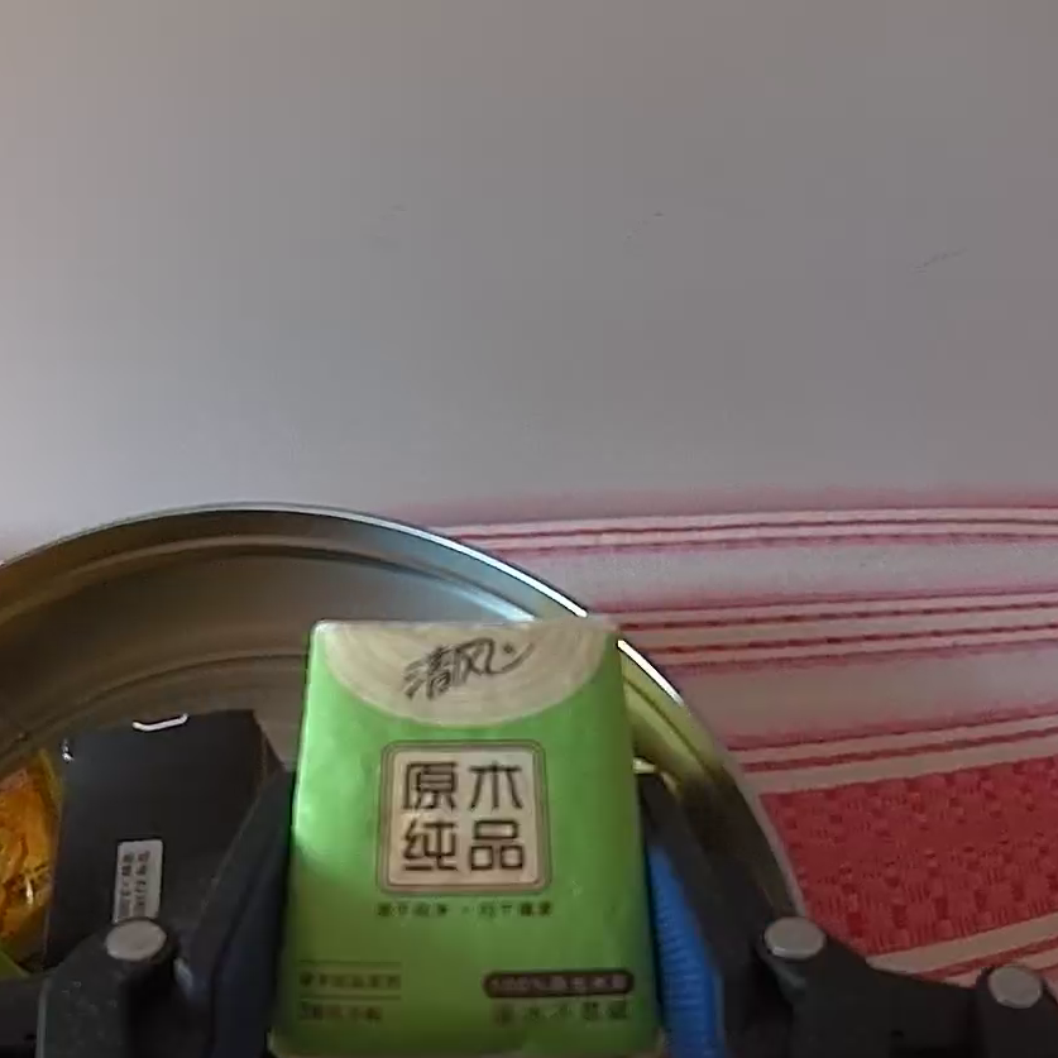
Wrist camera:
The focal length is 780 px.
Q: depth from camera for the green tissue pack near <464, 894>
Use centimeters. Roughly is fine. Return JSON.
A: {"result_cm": 9}
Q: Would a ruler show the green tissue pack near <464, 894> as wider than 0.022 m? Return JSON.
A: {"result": true}
